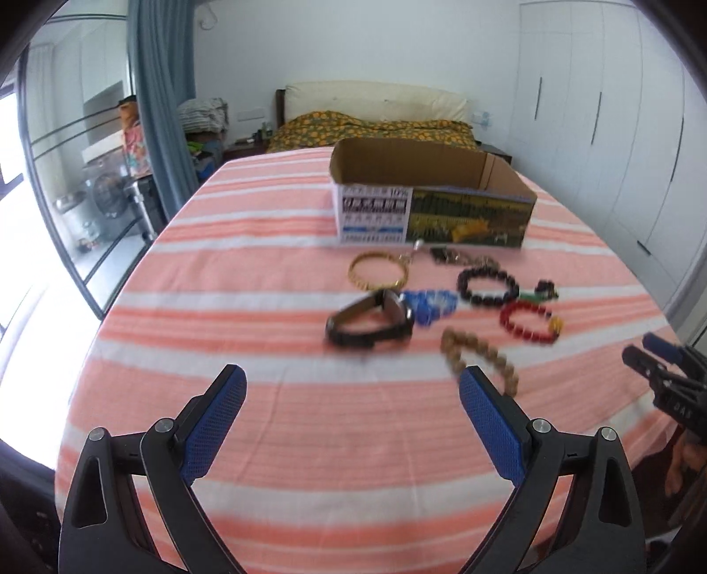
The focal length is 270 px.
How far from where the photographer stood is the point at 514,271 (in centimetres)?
31.1

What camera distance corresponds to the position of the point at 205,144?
1.803 meters

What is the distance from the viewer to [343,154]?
43.9 cm

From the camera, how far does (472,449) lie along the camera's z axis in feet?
0.526

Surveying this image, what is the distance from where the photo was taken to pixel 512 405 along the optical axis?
77 millimetres

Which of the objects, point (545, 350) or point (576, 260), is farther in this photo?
point (576, 260)

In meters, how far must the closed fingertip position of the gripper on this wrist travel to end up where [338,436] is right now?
0.079

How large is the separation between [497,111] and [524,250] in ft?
9.241

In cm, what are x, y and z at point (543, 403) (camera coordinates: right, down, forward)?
(16.8, 9.7, 18.0)

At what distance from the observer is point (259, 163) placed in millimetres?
632

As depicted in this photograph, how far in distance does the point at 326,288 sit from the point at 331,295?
0.039 feet

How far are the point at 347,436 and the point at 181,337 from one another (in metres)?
0.182

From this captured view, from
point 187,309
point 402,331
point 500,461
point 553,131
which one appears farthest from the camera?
point 553,131

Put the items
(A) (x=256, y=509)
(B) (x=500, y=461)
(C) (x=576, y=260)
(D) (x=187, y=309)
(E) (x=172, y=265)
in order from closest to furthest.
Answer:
(B) (x=500, y=461), (A) (x=256, y=509), (D) (x=187, y=309), (E) (x=172, y=265), (C) (x=576, y=260)

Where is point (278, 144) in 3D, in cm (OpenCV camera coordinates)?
(-56.2, -114.1, 183.2)

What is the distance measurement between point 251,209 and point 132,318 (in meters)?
0.261

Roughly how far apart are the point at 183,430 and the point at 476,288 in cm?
29.9

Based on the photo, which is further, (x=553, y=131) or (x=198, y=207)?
(x=553, y=131)

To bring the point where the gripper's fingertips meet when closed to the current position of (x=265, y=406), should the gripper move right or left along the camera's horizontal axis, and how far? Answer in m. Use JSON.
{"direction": "left", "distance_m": 0.064}

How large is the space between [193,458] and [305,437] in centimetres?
12.3

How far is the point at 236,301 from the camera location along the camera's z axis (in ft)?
0.879

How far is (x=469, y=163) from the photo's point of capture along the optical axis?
1.454ft

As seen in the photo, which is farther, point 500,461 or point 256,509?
point 256,509

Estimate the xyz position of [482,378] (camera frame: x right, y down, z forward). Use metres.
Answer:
(0.053, 0.035, 0.097)

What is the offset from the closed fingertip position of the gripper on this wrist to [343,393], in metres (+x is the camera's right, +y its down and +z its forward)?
(-0.006, 0.042, 0.068)

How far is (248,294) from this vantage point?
27.6 centimetres

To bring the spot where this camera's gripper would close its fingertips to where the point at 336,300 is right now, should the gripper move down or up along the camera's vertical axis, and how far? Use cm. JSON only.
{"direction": "up", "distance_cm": 2.6}
